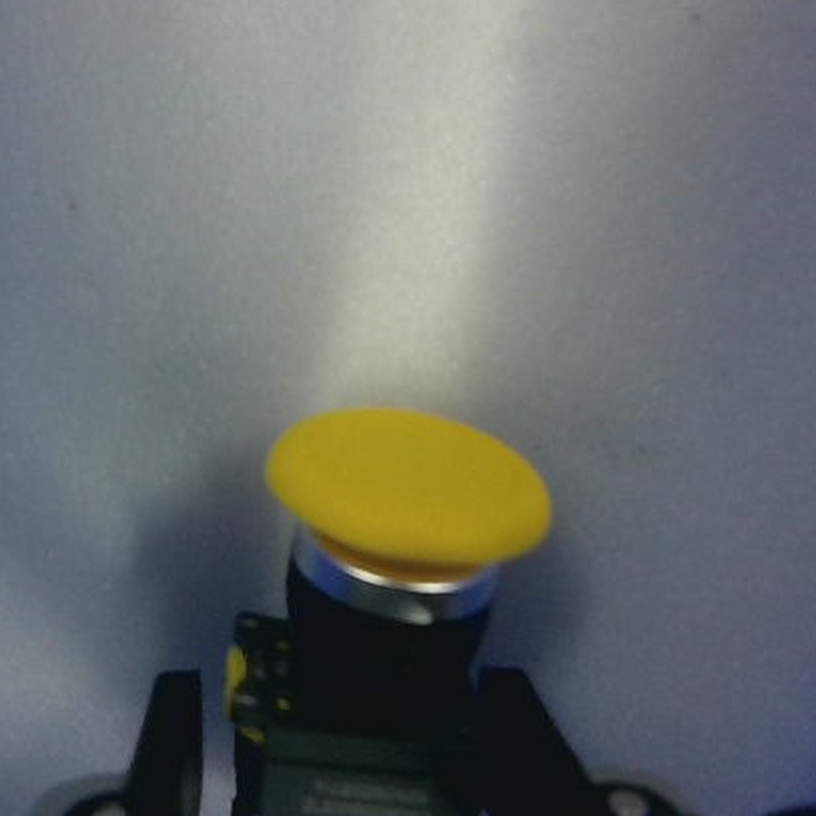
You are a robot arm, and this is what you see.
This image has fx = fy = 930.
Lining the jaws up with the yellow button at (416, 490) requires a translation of 1 centimetre to the right and 5 centimetres up.
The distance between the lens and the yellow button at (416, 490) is 13 centimetres.
